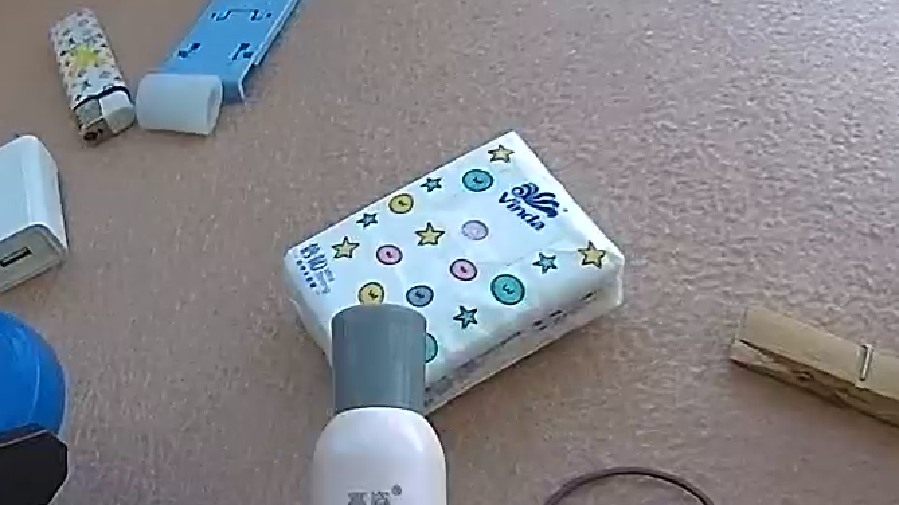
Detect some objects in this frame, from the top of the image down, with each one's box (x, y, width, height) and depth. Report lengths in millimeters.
- patterned lighter: [50, 9, 84, 133]; 290 mm
- white tissue pack: [284, 132, 340, 276]; 200 mm

